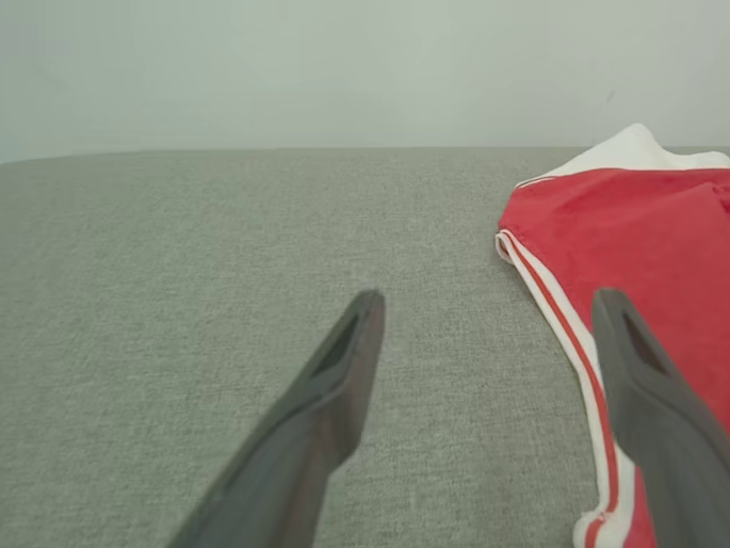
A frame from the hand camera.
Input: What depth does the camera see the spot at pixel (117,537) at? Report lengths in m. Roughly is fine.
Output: About 0.17 m
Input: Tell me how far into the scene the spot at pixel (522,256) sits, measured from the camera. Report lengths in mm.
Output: About 233 mm
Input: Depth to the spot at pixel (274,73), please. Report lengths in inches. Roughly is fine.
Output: About 21 in
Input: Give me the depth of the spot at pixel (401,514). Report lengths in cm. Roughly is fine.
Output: About 16 cm
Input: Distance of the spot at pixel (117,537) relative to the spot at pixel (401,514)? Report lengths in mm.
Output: About 83 mm
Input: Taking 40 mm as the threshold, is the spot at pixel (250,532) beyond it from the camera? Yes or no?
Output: Yes
